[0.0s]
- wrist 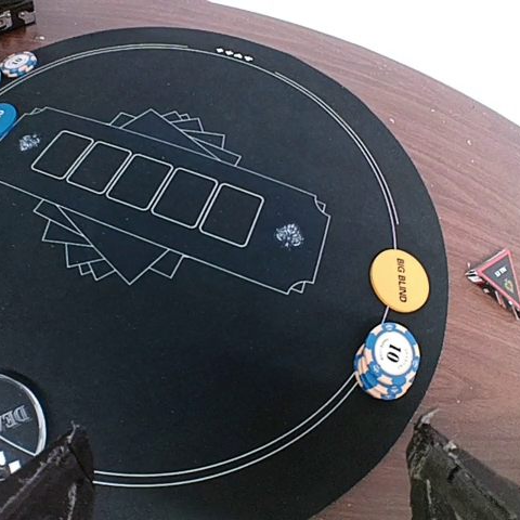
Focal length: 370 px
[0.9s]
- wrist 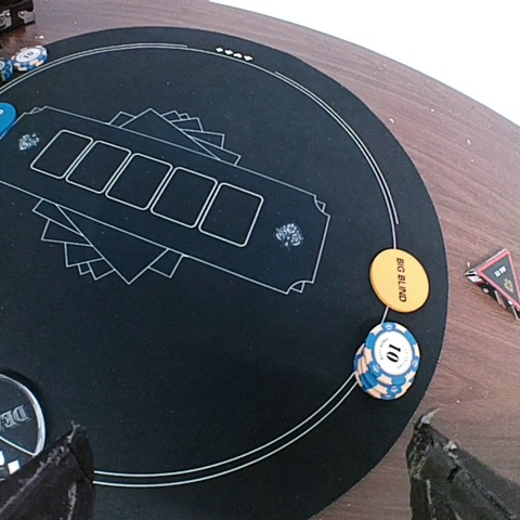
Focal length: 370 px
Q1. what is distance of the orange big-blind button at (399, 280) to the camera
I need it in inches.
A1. Approx. 9.7 in

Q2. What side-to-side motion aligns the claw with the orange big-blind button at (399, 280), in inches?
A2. Right: 4.2 in

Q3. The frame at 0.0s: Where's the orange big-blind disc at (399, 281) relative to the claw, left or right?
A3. Right

